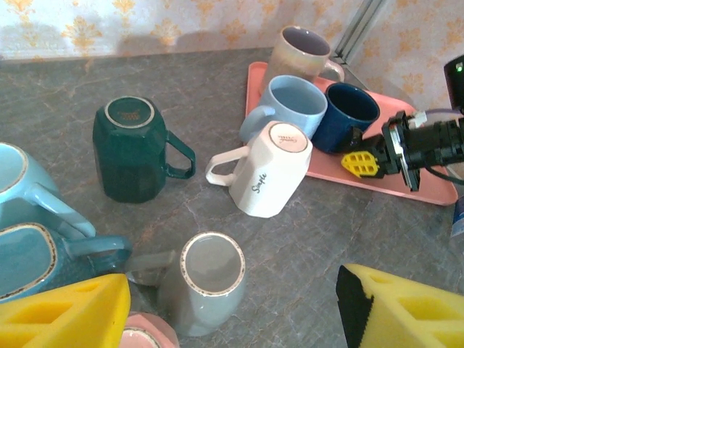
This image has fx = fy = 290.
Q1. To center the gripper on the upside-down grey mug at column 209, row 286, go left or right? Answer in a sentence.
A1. With respect to the fingers, the upside-down grey mug at column 209, row 286 is located on the left.

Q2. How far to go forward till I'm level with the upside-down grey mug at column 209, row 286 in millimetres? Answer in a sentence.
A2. In the pointing direction, the distance still to close between the jaws and the upside-down grey mug at column 209, row 286 is 86 millimeters.

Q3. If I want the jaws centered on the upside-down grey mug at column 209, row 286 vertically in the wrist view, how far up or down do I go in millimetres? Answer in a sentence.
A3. The tool-frame vertical offset from the gripper line to the upside-down grey mug at column 209, row 286 comes out to 96 millimeters down.

